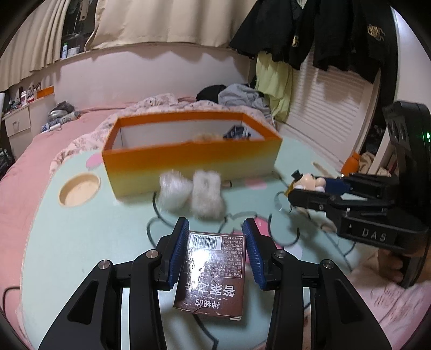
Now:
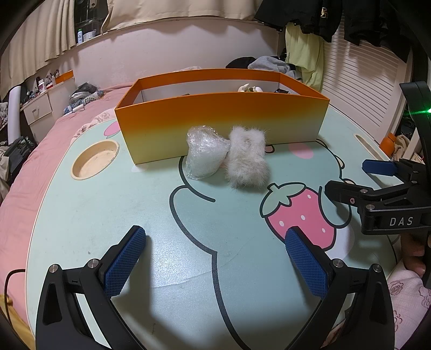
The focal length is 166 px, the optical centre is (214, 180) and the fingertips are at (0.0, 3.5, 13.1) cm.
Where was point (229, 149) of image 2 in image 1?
[192, 189]
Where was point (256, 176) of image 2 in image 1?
[213, 209]
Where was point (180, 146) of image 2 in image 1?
[153, 184]
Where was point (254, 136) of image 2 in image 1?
[212, 178]
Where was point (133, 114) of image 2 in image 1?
[117, 159]
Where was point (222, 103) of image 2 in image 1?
[186, 151]
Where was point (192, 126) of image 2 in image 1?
[163, 169]
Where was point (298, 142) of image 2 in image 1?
[254, 176]
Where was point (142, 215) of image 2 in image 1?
[124, 241]
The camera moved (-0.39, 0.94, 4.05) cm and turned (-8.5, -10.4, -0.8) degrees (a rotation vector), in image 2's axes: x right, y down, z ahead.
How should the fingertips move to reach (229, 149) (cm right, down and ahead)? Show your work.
Same point in image 1: (192, 189)
Lens distortion: too large to triangulate
Depth by eye ≈ 13.2 cm
Right of the camera = (x - centre x) × depth / focal length = (229 - 214) × 13.2 / 166 = 1.2 cm
Down from the camera = (y - centre y) × depth / focal length = (149 - 180) × 13.2 / 166 = -2.5 cm
From the fingertips = (right, down, depth) - fingertips = (1.2, -2.5, 13.2) - (0.0, 3.5, 13.1) = (1.2, -6.0, 0.1) cm
Would closing now pinch that exact spot? no
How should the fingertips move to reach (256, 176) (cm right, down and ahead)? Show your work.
Same point in image 1: (213, 209)
Lens distortion: too large to triangulate
Depth by eye ≈ 12.7 cm
Right of the camera = (x - centre x) × depth / focal length = (256 - 214) × 12.7 / 166 = 3.2 cm
Down from the camera = (y - centre y) × depth / focal length = (176 - 180) × 12.7 / 166 = -0.3 cm
From the fingertips = (right, down, depth) - fingertips = (3.2, -0.3, 12.7) - (0.0, 3.5, 13.1) = (3.2, -3.8, -0.4) cm
Would closing now pinch that exact spot? no
